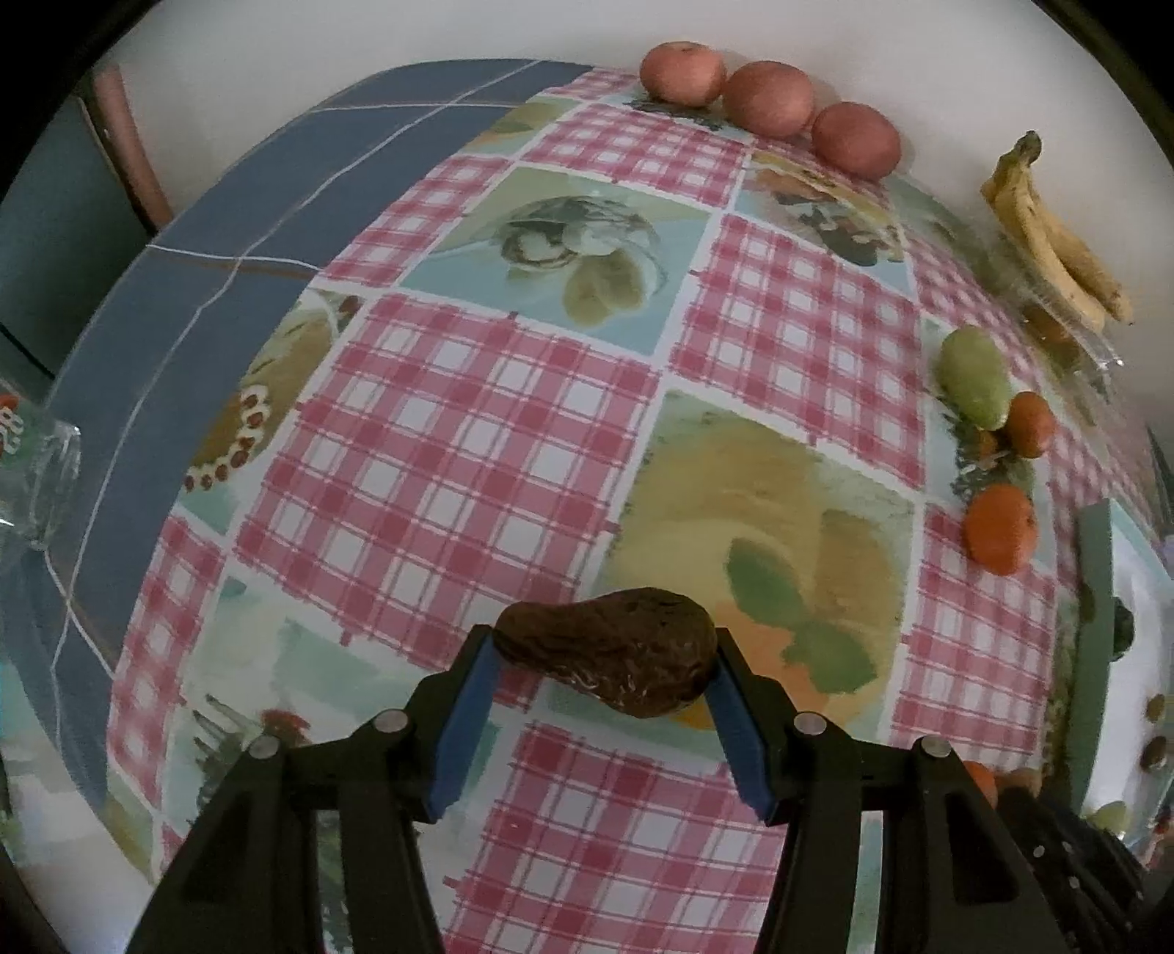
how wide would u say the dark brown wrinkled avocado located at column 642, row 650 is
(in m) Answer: Approximately 0.028 meters
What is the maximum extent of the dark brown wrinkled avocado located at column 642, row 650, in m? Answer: Approximately 0.046 meters
